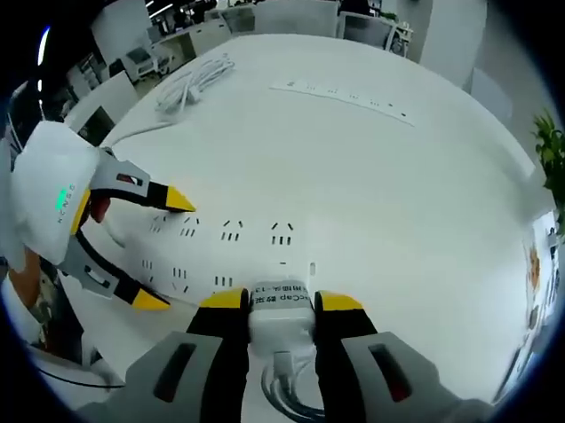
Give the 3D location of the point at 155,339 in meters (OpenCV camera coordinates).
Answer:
(-0.141, 0.143, 0.137)

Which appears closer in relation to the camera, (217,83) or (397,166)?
(397,166)

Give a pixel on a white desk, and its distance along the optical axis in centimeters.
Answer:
(371, 177), 20.5 centimeters

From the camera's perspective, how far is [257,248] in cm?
17.7

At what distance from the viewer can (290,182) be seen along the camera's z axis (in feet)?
0.680

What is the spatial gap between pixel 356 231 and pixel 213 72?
0.445 m

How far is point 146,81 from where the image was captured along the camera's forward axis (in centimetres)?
167.3

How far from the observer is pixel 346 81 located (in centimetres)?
31.2

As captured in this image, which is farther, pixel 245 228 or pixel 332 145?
pixel 332 145

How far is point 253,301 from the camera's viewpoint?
92 millimetres

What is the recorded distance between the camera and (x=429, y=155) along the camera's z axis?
0.717 feet

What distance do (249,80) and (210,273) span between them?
0.379 metres

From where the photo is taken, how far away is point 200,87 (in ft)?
1.036

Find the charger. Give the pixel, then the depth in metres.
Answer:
(282, 311), 0.083 metres

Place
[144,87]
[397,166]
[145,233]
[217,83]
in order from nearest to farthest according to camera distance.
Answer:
[145,233] < [397,166] < [217,83] < [144,87]

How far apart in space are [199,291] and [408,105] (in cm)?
46.8

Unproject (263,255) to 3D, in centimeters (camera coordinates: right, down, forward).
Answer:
(-1.8, 4.2, 17.4)

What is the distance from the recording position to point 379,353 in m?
0.048

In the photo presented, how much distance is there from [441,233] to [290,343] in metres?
0.215
